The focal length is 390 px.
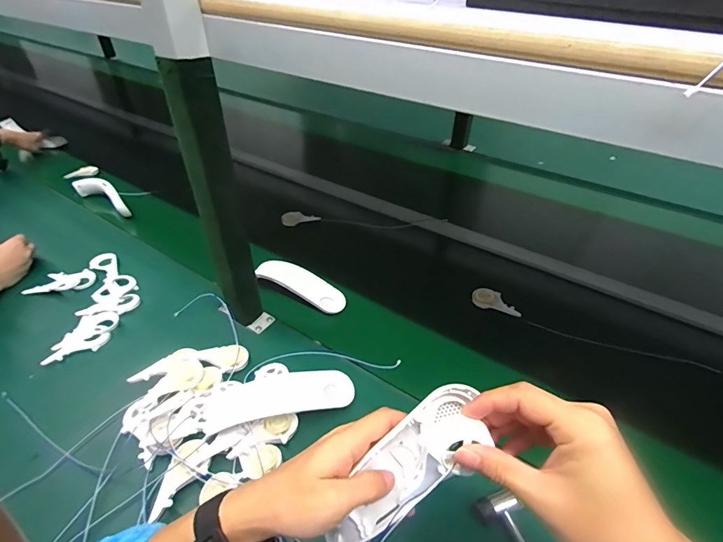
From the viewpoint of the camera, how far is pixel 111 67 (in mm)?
2128

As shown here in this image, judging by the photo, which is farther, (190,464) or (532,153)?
(532,153)

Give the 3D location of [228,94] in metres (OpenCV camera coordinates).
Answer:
(-0.528, -0.700, 1.559)

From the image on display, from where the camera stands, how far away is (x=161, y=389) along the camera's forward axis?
0.53 meters

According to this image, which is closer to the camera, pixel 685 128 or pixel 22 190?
pixel 685 128

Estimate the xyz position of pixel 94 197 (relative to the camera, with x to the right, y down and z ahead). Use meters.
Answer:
(-0.697, -0.193, 1.030)

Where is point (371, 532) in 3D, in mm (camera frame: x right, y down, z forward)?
(8, 203, 306)

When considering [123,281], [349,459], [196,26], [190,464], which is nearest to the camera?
[349,459]

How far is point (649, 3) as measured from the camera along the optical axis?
278 mm

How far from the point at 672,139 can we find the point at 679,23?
0.330 feet

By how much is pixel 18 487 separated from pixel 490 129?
4.902 feet

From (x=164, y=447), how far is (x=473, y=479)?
37.0cm

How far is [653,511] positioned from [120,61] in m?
2.67

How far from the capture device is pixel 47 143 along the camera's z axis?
120.6cm

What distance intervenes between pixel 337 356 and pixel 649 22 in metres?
0.51

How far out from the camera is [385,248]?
93.5 centimetres

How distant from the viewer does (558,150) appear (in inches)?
52.10

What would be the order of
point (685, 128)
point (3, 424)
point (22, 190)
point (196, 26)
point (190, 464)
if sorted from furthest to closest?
point (22, 190)
point (3, 424)
point (190, 464)
point (196, 26)
point (685, 128)

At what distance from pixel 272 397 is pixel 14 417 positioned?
1.163 feet

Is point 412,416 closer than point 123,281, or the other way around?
point 412,416

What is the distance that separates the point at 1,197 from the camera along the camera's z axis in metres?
1.01

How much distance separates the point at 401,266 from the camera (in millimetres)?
964

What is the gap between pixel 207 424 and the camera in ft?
1.66
